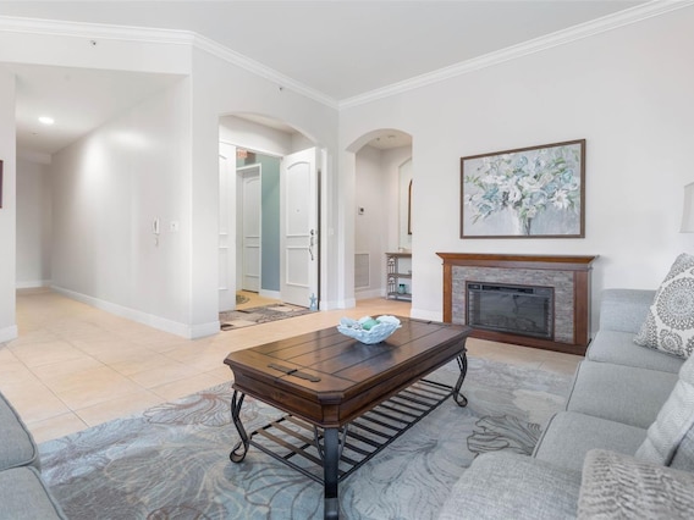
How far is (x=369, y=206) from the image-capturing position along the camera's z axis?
6.72m

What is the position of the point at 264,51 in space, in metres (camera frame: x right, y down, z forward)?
(-0.85, -2.17, 3.96)

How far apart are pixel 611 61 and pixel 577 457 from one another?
12.2ft

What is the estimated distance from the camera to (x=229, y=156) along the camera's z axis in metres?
5.64

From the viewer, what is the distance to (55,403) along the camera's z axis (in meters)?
2.26

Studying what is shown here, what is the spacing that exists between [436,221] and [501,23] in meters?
2.00

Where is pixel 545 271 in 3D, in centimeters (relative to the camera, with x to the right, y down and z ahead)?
(179, 10, 333)

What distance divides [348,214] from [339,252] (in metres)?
0.57

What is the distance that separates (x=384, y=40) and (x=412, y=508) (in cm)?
383

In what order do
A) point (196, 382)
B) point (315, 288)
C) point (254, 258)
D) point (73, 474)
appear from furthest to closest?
point (254, 258), point (315, 288), point (196, 382), point (73, 474)

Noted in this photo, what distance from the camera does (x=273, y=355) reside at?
1629 millimetres

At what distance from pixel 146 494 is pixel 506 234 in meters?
3.54

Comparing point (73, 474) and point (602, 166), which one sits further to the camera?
point (602, 166)

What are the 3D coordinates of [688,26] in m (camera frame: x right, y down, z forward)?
(2.74, -1.88, 2.92)

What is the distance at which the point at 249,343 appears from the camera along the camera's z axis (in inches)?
139

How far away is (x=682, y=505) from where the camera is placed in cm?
40

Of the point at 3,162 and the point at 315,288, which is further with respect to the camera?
the point at 315,288

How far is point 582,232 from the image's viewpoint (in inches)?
132

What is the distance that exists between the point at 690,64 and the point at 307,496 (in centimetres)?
407

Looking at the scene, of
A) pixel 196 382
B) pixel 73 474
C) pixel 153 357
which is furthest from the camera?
pixel 153 357

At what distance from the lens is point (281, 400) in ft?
4.58

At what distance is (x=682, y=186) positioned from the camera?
2.92 meters

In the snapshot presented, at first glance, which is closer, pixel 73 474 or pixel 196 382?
pixel 73 474
